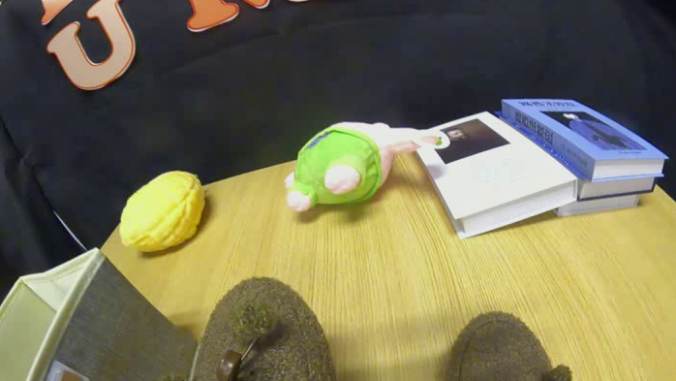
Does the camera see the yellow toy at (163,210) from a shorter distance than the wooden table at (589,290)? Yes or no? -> No
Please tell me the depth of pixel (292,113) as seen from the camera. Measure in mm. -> Approximately 674 mm
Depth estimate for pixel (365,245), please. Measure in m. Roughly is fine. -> Approximately 0.37 m
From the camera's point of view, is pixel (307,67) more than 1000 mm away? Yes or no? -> No
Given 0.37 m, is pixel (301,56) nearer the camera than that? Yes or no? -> No
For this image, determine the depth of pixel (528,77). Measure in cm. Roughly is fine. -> Approximately 58 cm
